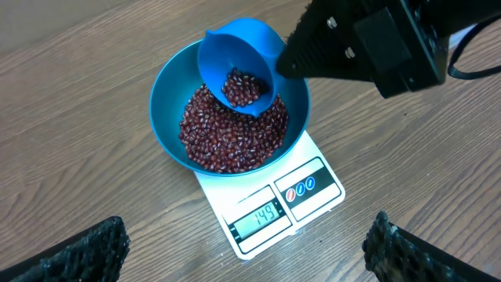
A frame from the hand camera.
> Ignoring left-right and up-down, how far ahead of the fingers along the gripper's axis is the deep blue bowl at (x=178, y=81)? (Unit: centimeters) A rough figure will do.
23
> With a tolerance of 2.1cm, is the gripper pointed at the small blue scoop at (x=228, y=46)? (Y/N)
N.
> Does reaching the display at (x=263, y=215) mean moving the hand left or right?
right
> What distance is the display at (x=263, y=215) from the camera at? (Unit: centimeters) A rough figure will do.
30
> What's the approach-axis offset to the small blue scoop from the fingertips? (Unit: centimeters) A rough figure will do.
19
> Before grasping the deep blue bowl at (x=178, y=81), what lateral and vertical alignment move is needed? (Unit: centimeters) A rough figure will do. Count right and up as positive.
(-9, 0)
